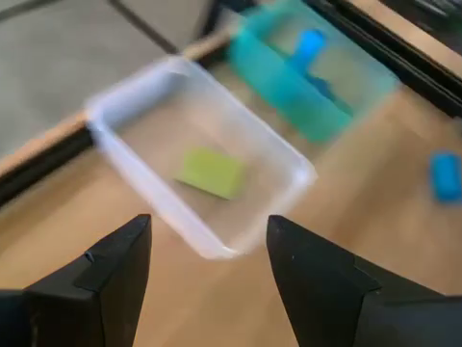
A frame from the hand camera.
> how far do the fingers have to go forward to get to the yellow-green block at pixel [211, 173]
A. 20.2cm B. 58.7cm C. 34.4cm D. 11.8cm
A
> In gripper coordinates, how is the blue block at pixel [306, 48] offset from the fingertips?
A. left 14.5cm, down 7.4cm, forward 33.7cm B. right 14.5cm, down 7.4cm, forward 33.7cm C. left 14.5cm, up 7.4cm, forward 33.7cm D. right 14.5cm, up 7.4cm, forward 33.7cm
D
> With a tolerance of 2.4cm, is the gripper pointed at the yellow-green block at pixel [211, 173]?
A. Yes B. No
B
